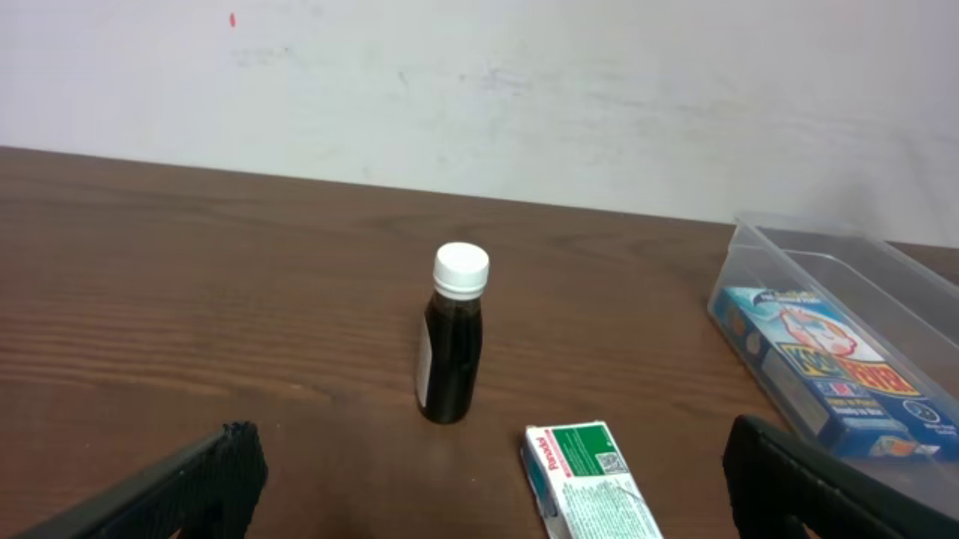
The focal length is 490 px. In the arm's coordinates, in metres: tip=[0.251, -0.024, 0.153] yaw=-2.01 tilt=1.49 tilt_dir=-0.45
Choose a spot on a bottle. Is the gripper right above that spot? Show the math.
Bottle: pixel (451, 337)
Going straight down, the gripper lands: below the picture
Offset right in the picture ≈ -0.001 m
Offset up in the picture ≈ 0.152 m
Picture right, in the arm's axes = (cos(yaw), sin(yaw)) = (cos(-2.01), sin(-2.01)) = (-0.425, -0.905)
Picture up, in the arm's axes = (-sin(yaw), cos(yaw)) = (0.905, -0.425)
Move = offset right × picture right + offset up × picture up = -0.001 × (-0.425, -0.905) + 0.152 × (0.905, -0.425) = (0.138, -0.064) m
Goal = tip + move = (0.251, -0.024) + (0.138, -0.064) = (0.389, -0.088) m
Length of the move = √(0.138² + (-0.064)²) = 0.152 m
Lined up (within 0.02 m)? 0.152 ≥ 0.02, so no
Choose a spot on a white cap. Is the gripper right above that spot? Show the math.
White cap: pixel (460, 270)
Going straight down, the gripper lands: below the picture
Offset right in the picture ≈ -0.002 m
Offset up in the picture ≈ 0.157 m
Picture right, in the arm's axes = (cos(yaw), sin(yaw)) = (cos(-2.01), sin(-2.01)) = (-0.425, -0.905)
Picture up, in the arm's axes = (-sin(yaw), cos(yaw)) = (0.905, -0.425)
Move = offset right × picture right + offset up × picture up = -0.002 × (-0.425, -0.905) + 0.157 × (0.905, -0.425) = (0.143, -0.065) m
Goal = tip + move = (0.251, -0.024) + (0.143, -0.065) = (0.394, -0.089) m
Length of the move = √(0.143² + (-0.065)²) = 0.157 m
Lined up (within 0.02 m)? 0.157 ≥ 0.02, so no
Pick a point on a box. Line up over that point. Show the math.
Box: pixel (591, 502)
Going straight down, the gripper lands: below the picture
Offset right in the picture ≈ 0.079 m
Offset up in the picture ≈ 0.084 m
Picture right, in the arm's axes = (cos(yaw), sin(yaw)) = (cos(-2.01), sin(-2.01)) = (-0.425, -0.905)
Picture up, in the arm's axes = (-sin(yaw), cos(yaw)) = (0.905, -0.425)
Move = offset right × picture right + offset up × picture up = 0.079 × (-0.425, -0.905) + 0.084 × (0.905, -0.425) = (0.042, -0.107) m
Goal = tip + move = (0.251, -0.024) + (0.042, -0.107) = (0.293, -0.131) m
Length of the move = √(0.042² + (-0.107)²) = 0.115 m
Lined up already (within 0.02 m)? 0.115 ≥ 0.02, so no
